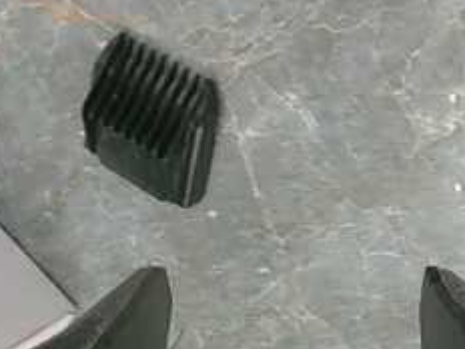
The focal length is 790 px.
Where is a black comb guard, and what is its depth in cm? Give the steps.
Position in the image: (151, 113)
Endpoints: (91, 88), (212, 154)
Span in the image = √((212 − 91)² + (154 − 88)²) = 138 px
Real span ≈ 4.7 cm
Depth = focal length × real span ÷ span in the image = 790 × 4.7 ÷ 138 = 26.9 cm
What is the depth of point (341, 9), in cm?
21.9
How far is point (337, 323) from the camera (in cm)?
25.9
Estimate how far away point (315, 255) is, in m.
0.254
